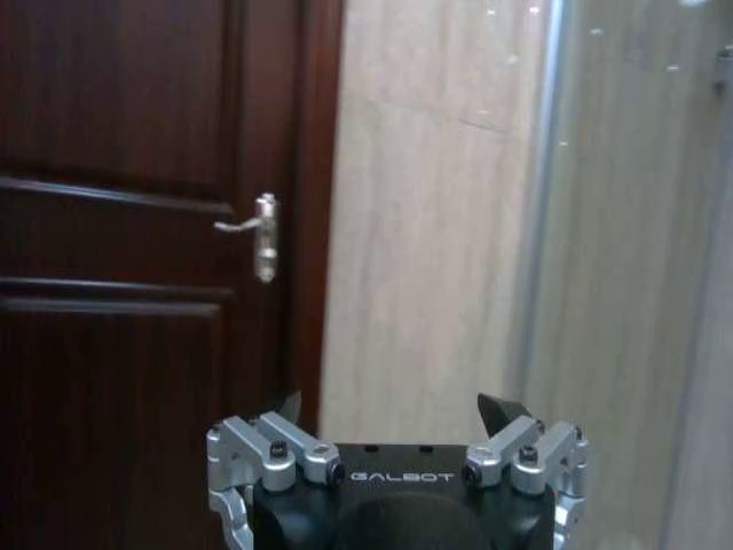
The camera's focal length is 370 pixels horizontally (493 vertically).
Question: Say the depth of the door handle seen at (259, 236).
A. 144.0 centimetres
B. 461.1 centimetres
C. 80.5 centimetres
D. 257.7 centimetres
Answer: C

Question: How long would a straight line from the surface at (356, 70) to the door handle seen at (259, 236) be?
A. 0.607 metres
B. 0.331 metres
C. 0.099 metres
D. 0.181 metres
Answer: B

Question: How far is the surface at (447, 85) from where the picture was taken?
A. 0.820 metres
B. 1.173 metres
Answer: A

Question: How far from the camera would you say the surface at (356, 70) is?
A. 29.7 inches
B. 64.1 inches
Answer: A

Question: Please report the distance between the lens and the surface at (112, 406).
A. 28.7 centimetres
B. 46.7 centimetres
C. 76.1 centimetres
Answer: C

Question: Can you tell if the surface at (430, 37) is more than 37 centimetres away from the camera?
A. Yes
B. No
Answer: A

